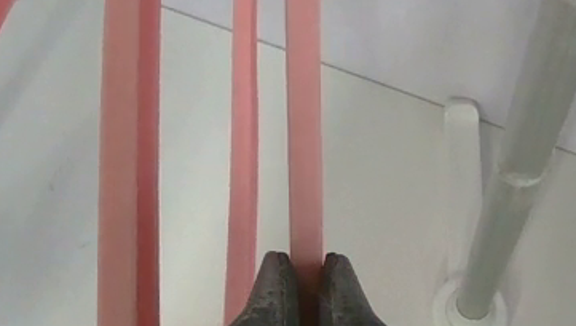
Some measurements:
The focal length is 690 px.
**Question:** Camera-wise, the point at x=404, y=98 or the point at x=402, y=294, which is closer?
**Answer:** The point at x=402, y=294.

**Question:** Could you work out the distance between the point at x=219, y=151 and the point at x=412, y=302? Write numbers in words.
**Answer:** Twenty-two centimetres.

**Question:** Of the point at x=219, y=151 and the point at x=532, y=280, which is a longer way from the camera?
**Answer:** The point at x=219, y=151.

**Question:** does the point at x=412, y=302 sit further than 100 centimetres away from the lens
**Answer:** No.

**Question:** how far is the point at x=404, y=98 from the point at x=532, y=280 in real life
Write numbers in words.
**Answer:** Twenty centimetres.

